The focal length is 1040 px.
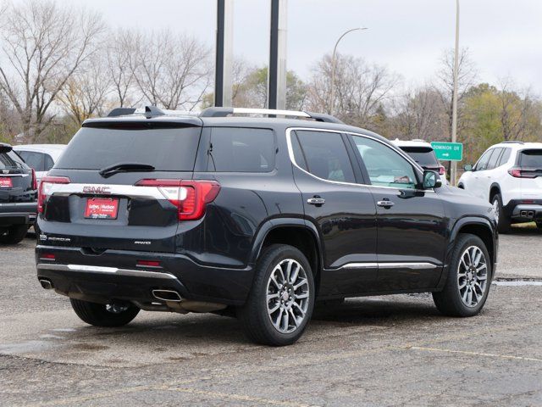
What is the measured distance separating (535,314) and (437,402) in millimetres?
4124

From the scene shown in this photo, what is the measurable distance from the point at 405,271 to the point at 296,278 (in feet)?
4.55

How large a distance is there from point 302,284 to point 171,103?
2334 inches

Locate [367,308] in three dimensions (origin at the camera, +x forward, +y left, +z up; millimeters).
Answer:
(9984, -935, -1009)

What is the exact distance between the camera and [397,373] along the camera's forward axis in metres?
6.41

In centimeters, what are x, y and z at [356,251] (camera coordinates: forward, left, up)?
(814, -67, -38)

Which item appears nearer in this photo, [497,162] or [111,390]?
[111,390]

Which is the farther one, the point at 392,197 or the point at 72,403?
the point at 392,197

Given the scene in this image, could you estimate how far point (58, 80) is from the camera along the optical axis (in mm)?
64750

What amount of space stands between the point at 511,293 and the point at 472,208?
2.27 metres

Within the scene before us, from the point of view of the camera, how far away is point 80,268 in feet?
23.8

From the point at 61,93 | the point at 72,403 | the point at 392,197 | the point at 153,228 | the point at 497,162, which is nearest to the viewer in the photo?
the point at 72,403

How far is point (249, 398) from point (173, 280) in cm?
154

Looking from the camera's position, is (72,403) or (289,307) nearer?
(72,403)

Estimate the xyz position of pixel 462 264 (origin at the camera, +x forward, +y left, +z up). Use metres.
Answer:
(9.27, -1.72, -0.54)

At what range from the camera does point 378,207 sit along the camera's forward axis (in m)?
8.36

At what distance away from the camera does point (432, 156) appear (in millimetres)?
22125

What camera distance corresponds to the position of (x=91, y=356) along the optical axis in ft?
22.9

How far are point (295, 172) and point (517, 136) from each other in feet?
230

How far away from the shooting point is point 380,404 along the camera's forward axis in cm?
554

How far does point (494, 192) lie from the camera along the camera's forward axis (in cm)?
2155

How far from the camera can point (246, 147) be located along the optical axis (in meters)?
7.58

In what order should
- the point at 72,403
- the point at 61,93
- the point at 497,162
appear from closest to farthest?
the point at 72,403 → the point at 497,162 → the point at 61,93
